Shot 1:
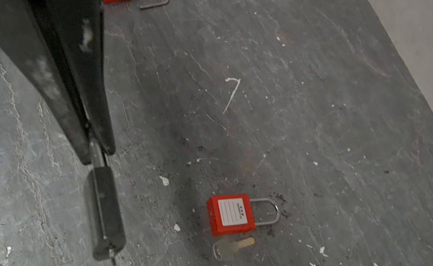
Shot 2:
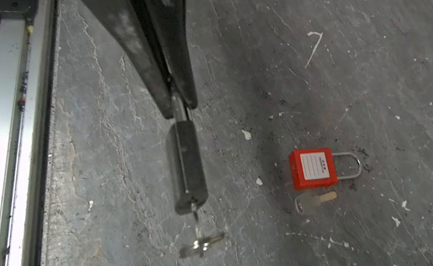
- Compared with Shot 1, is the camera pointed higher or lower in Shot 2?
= lower
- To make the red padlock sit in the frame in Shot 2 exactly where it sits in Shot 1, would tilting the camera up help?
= yes
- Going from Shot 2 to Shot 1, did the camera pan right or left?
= right
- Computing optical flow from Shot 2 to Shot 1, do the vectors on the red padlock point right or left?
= left
